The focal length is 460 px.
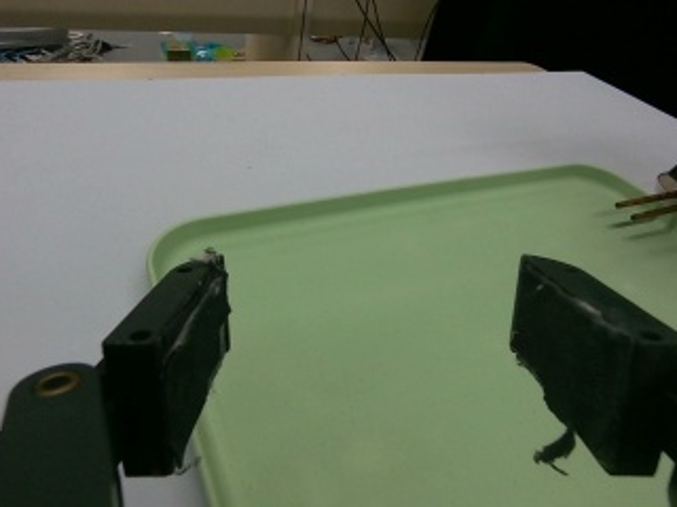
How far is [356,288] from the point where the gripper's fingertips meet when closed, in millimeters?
137

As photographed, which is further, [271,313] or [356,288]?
[356,288]

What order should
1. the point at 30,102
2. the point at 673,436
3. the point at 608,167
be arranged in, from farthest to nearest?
the point at 608,167 > the point at 30,102 > the point at 673,436

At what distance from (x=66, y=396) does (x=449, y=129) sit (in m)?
0.425

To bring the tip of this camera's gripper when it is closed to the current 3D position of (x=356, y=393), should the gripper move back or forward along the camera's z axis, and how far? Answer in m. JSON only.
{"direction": "forward", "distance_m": 0.088}

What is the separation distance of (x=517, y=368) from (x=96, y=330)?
201 millimetres

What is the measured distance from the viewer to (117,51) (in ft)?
6.673

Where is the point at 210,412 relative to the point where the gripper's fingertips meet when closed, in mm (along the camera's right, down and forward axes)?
(-61, 57, 69)

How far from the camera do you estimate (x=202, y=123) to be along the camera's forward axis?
0.371 metres

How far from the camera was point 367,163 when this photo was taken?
362 millimetres

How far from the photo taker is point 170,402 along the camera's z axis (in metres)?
0.070

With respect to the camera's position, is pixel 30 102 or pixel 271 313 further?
pixel 30 102

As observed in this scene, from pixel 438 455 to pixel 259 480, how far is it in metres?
0.072

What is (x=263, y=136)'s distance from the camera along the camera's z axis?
1.214 ft

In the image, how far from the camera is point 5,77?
415 mm

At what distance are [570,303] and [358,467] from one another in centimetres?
12.5

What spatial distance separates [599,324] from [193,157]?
0.306m

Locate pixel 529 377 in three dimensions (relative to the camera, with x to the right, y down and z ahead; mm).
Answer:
(93, 60, 222)

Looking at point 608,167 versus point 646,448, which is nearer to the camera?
point 646,448

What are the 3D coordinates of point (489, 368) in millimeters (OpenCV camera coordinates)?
(73, 56, 222)

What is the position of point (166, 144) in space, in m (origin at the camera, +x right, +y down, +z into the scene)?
(-0.128, -0.081, 0.338)

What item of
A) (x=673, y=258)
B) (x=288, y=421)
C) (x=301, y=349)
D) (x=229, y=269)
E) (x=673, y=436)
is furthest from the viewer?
(x=673, y=258)

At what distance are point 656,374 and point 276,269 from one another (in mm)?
201

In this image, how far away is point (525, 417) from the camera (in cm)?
20.5

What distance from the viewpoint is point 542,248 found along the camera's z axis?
30.6cm

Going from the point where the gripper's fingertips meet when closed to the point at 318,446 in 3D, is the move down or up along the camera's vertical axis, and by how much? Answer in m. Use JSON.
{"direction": "down", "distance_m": 0.069}

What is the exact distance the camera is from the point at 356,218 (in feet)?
0.981
